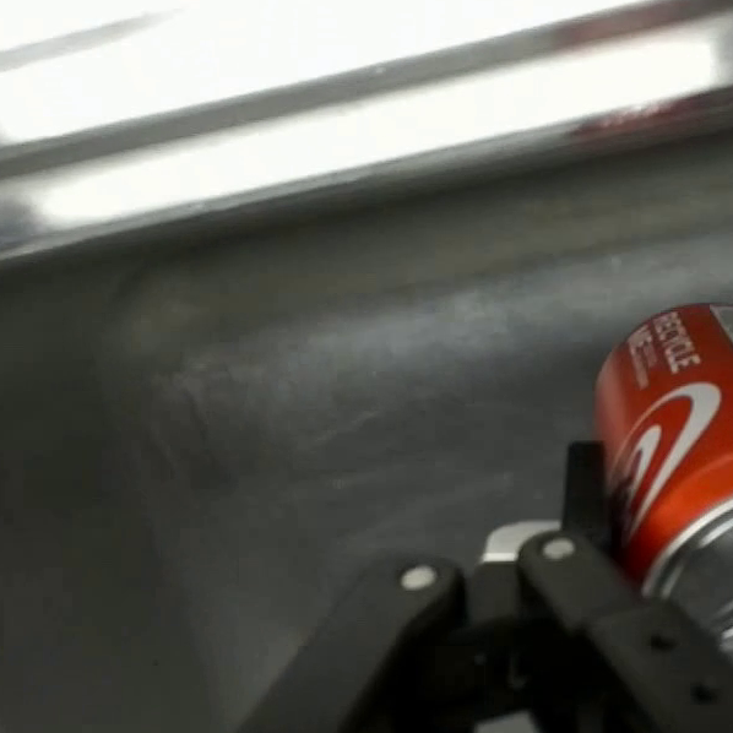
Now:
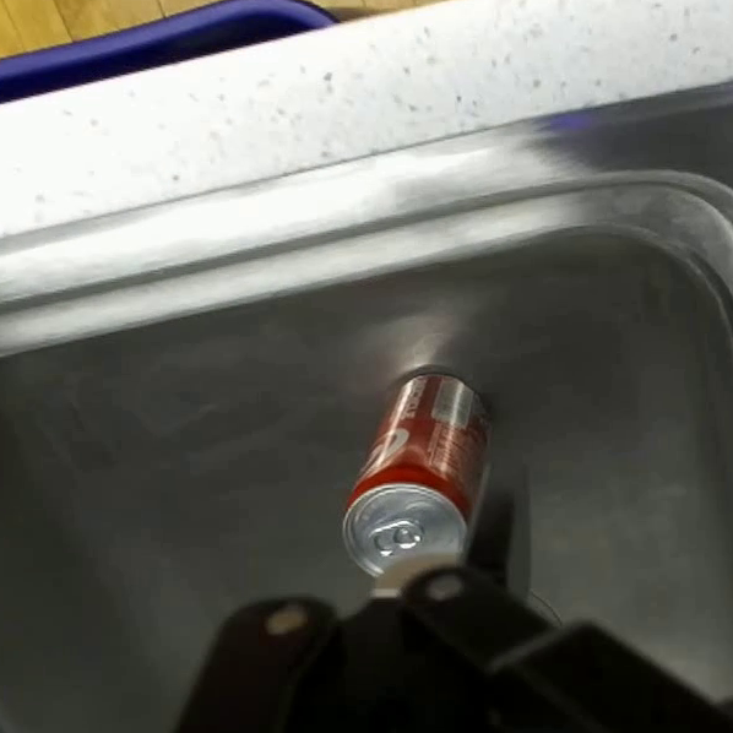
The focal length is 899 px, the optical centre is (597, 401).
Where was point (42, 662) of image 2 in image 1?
out of view
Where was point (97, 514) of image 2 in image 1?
[203, 558]
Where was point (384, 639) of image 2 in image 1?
on the gripper
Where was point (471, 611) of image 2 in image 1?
on the gripper
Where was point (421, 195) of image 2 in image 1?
out of view
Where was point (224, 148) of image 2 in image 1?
out of view
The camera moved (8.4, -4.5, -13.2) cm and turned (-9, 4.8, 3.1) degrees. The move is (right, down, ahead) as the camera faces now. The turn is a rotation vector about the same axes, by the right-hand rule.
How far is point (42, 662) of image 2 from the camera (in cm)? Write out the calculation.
Match in image 1: out of view, so can't triangulate
Estimated depth ≈ 44.6 cm
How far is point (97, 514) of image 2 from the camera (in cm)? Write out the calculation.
Match in image 1: (203, 558)
Lens distortion: small
With the camera's turn undone = (203, 558) rotated by (9, -4.8, -3.1) degrees = (123, 442)
Disparity in y = 442 − 514 = -72 px
Pixels from centre = 442 − 401 = 41 px
Depth = (focal length × move down − pixels from centre × move ahead) / disparity = (899 × (-4.5) − 41 × (-13.2)) / (-72) = (-4045.5 − (-541.2)) / (-72) = -3504.3 / (-72) = 48.7 cm
